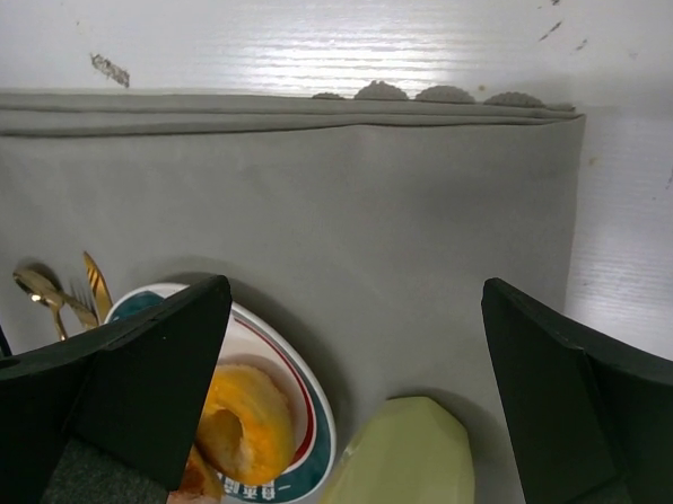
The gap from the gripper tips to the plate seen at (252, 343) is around 18.7 cm.
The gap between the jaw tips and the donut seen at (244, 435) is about 20.6 cm.
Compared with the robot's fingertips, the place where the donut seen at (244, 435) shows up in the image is lower.
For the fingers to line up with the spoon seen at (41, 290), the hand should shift 26.7 cm left.
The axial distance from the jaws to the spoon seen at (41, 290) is 11.1 cm.
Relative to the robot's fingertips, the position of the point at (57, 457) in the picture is lower.
